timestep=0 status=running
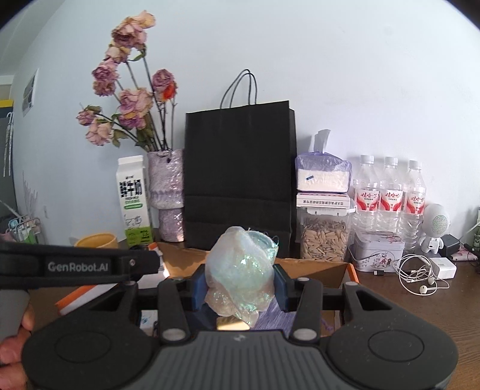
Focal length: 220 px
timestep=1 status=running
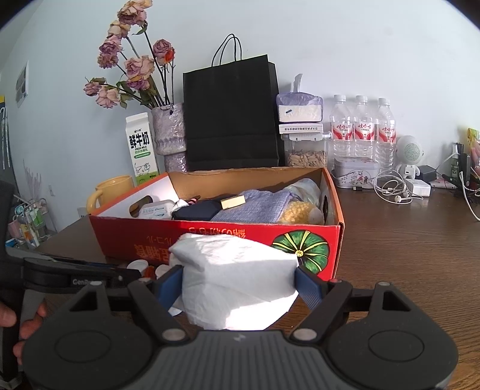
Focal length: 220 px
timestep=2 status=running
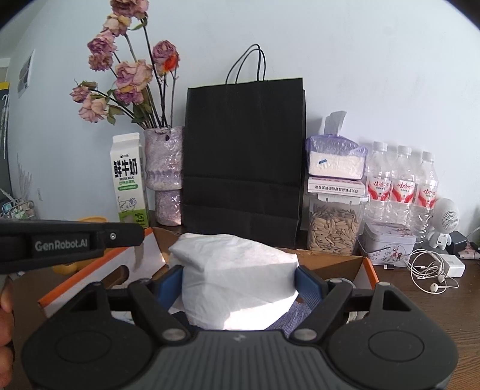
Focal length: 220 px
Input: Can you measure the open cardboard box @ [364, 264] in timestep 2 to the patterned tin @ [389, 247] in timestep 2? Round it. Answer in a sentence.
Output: The open cardboard box @ [364, 264] in timestep 2 and the patterned tin @ [389, 247] in timestep 2 are 15 centimetres apart.
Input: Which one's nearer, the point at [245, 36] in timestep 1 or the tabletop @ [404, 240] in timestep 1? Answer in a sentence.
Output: Between the point at [245, 36] in timestep 1 and the tabletop @ [404, 240] in timestep 1, the one more in the foreground is the tabletop @ [404, 240] in timestep 1.
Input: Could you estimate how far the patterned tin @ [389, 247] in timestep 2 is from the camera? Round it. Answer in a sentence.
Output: Along the camera's viewing axis, the patterned tin @ [389, 247] in timestep 2 is 34 centimetres out.
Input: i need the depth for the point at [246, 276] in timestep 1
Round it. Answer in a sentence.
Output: The point at [246, 276] in timestep 1 has a depth from the camera of 13 centimetres.
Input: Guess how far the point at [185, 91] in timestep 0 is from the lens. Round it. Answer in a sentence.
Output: The point at [185, 91] in timestep 0 appears at a camera distance of 56 centimetres.
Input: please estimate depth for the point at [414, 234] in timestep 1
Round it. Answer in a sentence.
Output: The distance between the lens and the point at [414, 234] in timestep 1 is 27 centimetres.
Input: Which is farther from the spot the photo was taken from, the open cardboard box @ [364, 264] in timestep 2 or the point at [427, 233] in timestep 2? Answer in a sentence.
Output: Of the open cardboard box @ [364, 264] in timestep 2 and the point at [427, 233] in timestep 2, the one with the larger depth is the point at [427, 233] in timestep 2.
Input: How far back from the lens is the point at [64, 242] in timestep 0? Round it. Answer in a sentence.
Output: The point at [64, 242] in timestep 0 has a depth from the camera of 108 centimetres.
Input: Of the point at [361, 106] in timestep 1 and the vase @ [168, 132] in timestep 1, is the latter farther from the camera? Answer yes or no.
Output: yes
